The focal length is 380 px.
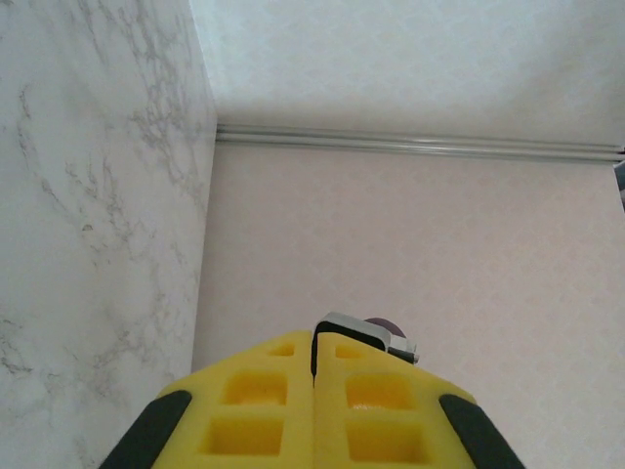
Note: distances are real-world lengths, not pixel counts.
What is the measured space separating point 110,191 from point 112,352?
0.144 meters

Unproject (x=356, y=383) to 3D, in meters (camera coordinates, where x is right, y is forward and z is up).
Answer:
(0.008, 0.071, -0.028)

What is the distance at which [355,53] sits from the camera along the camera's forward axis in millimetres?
633

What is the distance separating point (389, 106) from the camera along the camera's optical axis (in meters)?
0.769

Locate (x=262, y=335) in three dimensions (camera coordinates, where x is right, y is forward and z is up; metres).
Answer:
(-0.093, 0.727, -0.195)

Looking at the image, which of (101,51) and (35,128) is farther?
(101,51)

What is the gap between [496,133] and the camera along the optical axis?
85.0 cm

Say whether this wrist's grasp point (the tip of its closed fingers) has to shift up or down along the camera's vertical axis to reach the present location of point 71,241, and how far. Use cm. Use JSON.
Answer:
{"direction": "up", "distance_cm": 2.3}

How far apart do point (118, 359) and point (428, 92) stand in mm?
667

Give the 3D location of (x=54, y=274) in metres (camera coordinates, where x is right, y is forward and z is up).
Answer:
(-0.170, 0.250, -0.027)

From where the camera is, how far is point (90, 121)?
0.289 metres

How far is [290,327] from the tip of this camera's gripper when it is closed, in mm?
661

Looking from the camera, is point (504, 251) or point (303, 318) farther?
point (504, 251)

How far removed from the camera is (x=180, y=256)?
56.1 cm

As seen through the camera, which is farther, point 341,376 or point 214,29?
point 214,29

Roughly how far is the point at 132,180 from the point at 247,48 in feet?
1.209

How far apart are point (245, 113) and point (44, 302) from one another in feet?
2.086

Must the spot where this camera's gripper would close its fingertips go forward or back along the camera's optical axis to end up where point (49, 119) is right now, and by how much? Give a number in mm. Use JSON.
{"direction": "forward", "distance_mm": 144}

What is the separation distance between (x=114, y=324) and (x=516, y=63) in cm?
71.0

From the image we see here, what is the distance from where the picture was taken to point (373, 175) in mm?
856

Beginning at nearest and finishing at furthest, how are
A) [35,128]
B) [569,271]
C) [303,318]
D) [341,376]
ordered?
[341,376] → [35,128] → [303,318] → [569,271]

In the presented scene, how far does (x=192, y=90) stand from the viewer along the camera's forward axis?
1.931ft

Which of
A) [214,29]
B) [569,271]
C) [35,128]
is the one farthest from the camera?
[569,271]

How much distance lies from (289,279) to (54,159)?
0.553m

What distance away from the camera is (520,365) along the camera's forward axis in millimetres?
755

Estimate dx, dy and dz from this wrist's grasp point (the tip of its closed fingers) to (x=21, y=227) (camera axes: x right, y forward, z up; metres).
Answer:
(-0.167, 0.122, 0.033)

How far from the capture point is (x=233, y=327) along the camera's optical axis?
28.59 inches
